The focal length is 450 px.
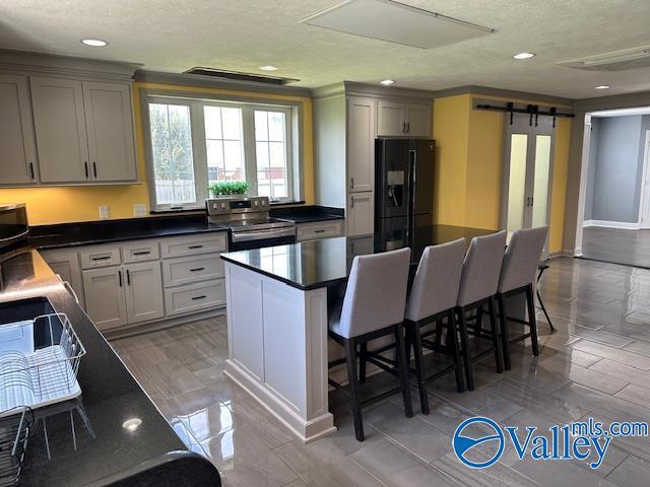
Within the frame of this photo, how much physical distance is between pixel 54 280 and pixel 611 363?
3.71 metres

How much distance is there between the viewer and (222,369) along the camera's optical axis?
3.27 m

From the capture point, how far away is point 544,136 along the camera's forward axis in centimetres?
621

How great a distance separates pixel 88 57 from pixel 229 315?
2337mm

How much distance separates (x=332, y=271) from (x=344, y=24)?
1.49 metres

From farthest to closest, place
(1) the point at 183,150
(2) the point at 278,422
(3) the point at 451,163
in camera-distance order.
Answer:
1. (3) the point at 451,163
2. (1) the point at 183,150
3. (2) the point at 278,422

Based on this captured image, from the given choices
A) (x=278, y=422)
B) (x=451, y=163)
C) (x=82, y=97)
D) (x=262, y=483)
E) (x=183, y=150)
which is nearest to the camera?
(x=262, y=483)

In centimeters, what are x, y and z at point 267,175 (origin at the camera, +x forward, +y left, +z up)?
(527, 68, 81)

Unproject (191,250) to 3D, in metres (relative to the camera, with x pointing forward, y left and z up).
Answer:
(4.16, 1.24, -0.06)

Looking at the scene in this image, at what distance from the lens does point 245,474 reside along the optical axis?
7.08ft

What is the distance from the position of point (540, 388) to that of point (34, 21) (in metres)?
3.88

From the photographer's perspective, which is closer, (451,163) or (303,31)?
(303,31)

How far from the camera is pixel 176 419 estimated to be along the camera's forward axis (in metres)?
2.63

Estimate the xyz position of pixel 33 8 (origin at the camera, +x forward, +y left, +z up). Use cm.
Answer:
(242, 158, 127)

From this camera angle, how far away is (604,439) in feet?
7.83

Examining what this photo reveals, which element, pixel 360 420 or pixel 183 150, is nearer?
pixel 360 420

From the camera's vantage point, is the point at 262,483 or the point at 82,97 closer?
the point at 262,483

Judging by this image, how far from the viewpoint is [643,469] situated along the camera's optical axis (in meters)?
2.15

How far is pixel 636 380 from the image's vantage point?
118 inches

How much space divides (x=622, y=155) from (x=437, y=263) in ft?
28.7

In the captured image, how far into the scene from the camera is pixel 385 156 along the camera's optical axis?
17.0ft

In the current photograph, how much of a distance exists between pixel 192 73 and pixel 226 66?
0.45 metres

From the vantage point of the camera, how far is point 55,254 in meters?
3.48
